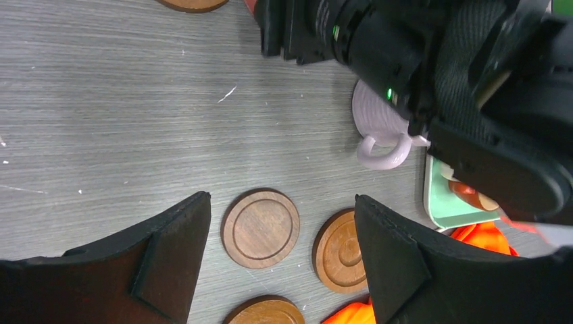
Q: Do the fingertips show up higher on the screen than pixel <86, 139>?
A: no
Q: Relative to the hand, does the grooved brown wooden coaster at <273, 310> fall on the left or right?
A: left
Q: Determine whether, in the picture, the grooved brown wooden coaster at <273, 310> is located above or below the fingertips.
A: below
